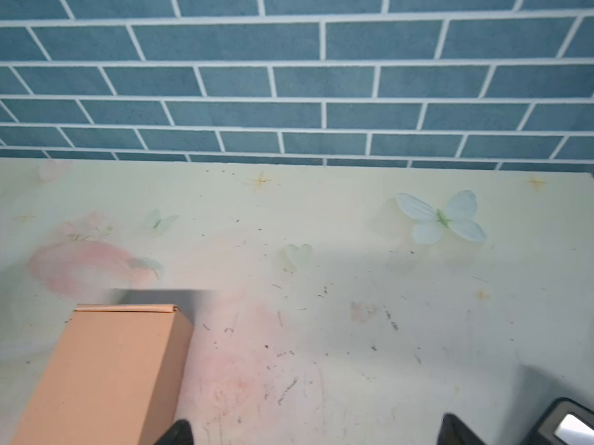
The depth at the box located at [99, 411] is 0.244 m.
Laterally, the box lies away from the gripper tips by 0.169 m to the left.
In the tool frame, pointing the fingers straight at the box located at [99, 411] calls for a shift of 0.169 m to the left and 0.125 m down.
